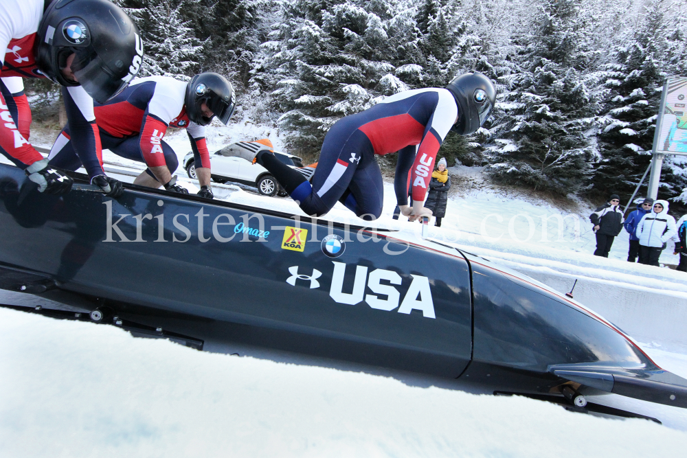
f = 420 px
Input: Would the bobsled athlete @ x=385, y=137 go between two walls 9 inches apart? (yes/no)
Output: no
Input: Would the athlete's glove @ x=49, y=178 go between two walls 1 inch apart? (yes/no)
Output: no
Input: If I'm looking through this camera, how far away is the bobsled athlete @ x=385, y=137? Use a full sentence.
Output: The camera is separated from the bobsled athlete @ x=385, y=137 by 191.1 centimetres.
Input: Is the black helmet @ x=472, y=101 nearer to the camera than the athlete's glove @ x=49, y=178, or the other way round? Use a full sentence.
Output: Of the athlete's glove @ x=49, y=178 and the black helmet @ x=472, y=101, the one in front from the camera's view is the athlete's glove.
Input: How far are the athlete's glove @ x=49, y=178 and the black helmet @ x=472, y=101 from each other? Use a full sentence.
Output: The real-world distance between the athlete's glove @ x=49, y=178 and the black helmet @ x=472, y=101 is approximately 161.6 centimetres.
